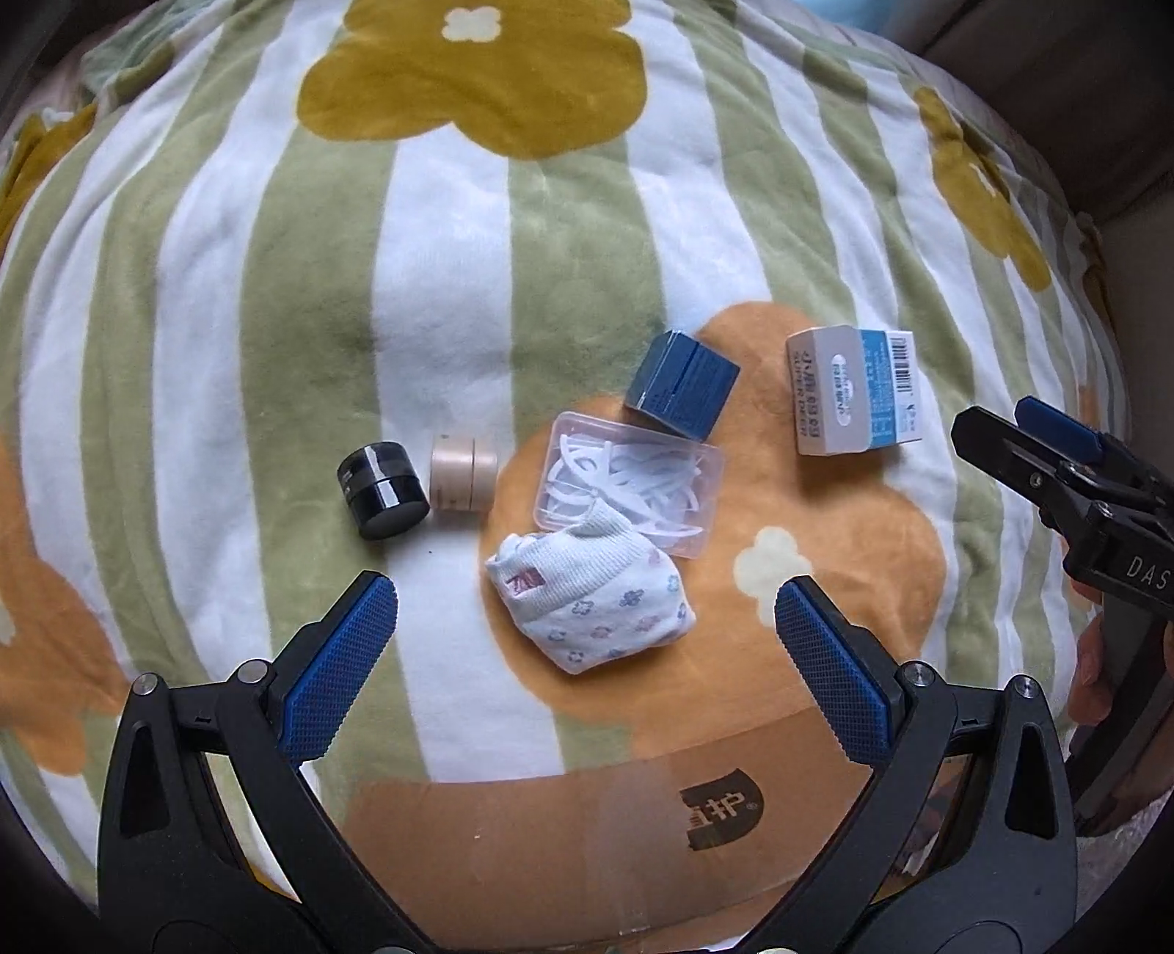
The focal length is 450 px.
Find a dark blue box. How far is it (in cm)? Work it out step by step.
Pixel: (682, 388)
Opposite edges: (660, 426), (703, 344)
Span in the image = √((703 − 660)² + (426 − 344)²) = 93 px
Real span ≈ 4.0 cm
Distance = focal length × real span / span in the image = 450 × 4.0 / 93 = 19.4 cm
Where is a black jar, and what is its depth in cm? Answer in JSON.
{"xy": [382, 489], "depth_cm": 17.6}
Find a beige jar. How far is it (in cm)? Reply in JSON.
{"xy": [461, 473], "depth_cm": 18.5}
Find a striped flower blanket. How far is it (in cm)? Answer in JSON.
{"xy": [439, 293], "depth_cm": 19.6}
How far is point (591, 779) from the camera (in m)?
0.175
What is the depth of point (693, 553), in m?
0.210
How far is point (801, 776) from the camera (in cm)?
15.0
